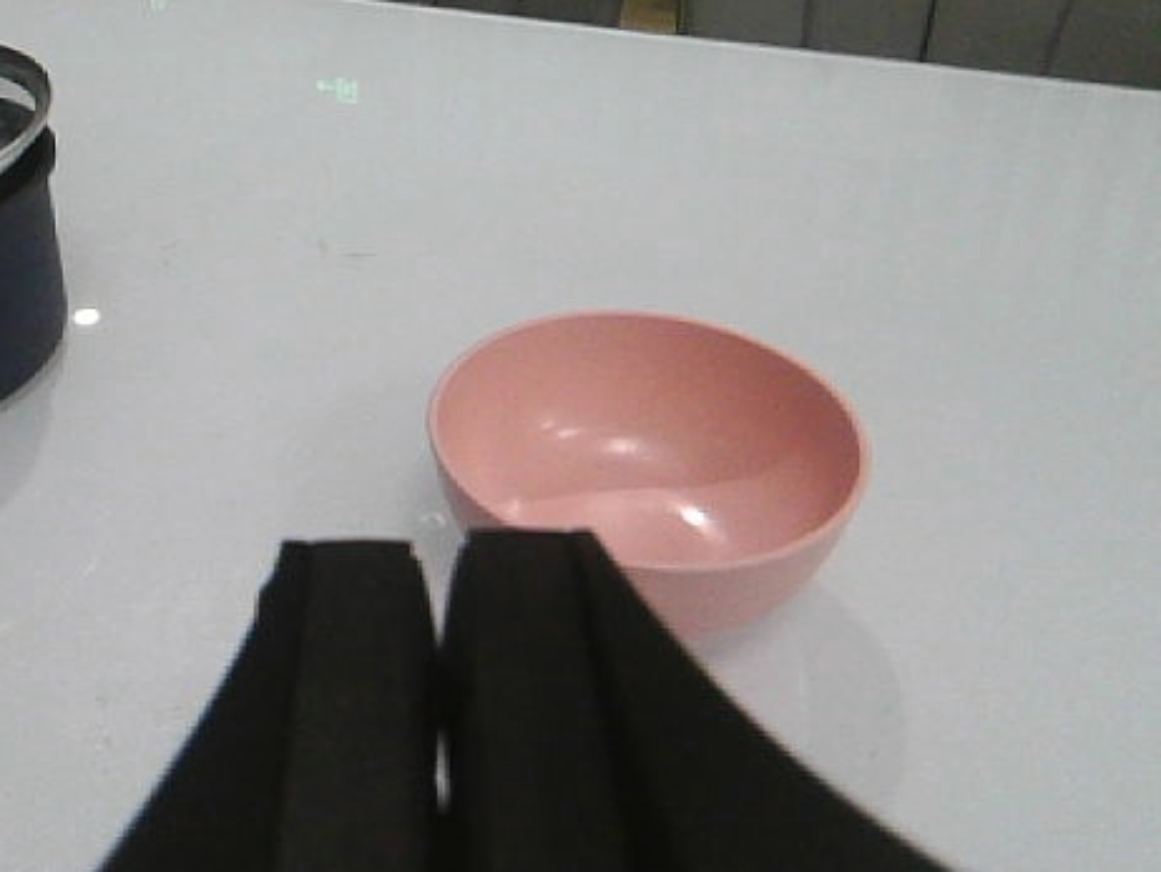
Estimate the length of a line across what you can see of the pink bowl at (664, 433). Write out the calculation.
True size ≈ 13.5 cm
Opposite edges: (464, 357), (830, 546)
Size in pixels = √((830 - 464)² + (546 - 357)²) = 412 px
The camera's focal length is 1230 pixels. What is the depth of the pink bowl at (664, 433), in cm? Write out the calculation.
Depth = focal length × true size / size in pixels = 1230 × 13.5 / 412 = 40.3 cm
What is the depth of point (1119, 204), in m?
0.664
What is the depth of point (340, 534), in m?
0.430
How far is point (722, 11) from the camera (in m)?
1.222
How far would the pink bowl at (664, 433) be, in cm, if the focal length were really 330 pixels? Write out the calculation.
Depth = focal length × true size / size in pixels = 330 × 13.5 / 412 = 10.8 cm
